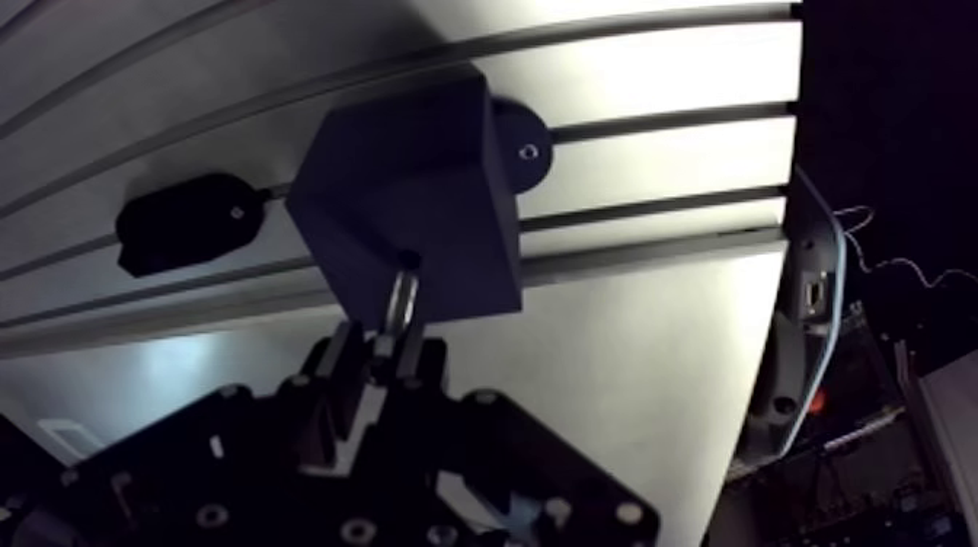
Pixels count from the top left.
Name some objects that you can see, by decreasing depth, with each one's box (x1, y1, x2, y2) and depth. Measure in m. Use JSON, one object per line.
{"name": "dark round bracket", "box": [493, 97, 553, 195], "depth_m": 0.240}
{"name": "dark blue box", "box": [287, 73, 521, 329], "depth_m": 0.185}

